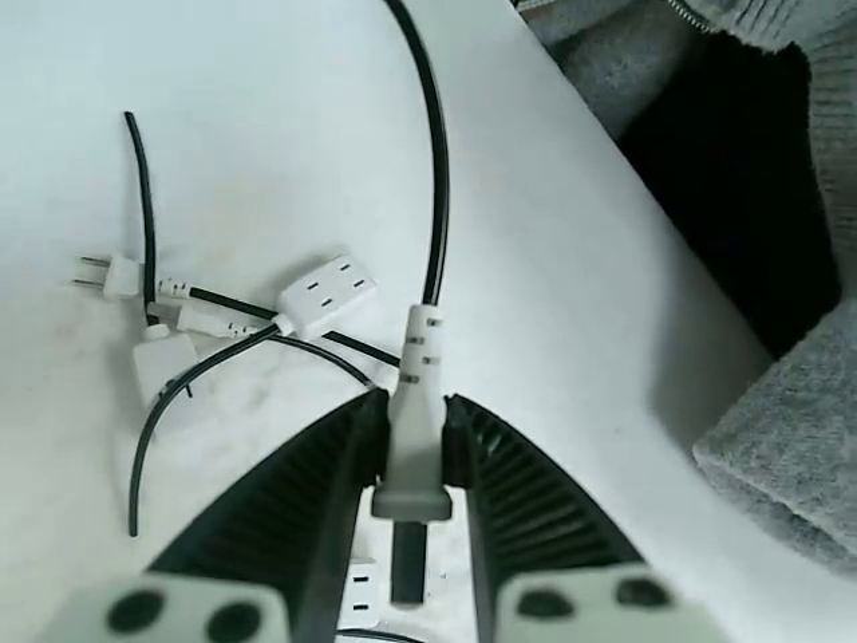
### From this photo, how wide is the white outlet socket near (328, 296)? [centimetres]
approx. 3.0 cm

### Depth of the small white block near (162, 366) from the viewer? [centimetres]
approx. 30.0 cm

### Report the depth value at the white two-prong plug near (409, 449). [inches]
approx. 4.8 in

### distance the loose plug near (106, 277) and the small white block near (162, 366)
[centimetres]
approx. 5.4 cm

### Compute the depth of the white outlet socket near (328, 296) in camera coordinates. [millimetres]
approx. 328 mm

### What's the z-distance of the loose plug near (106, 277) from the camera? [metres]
approx. 0.305 m

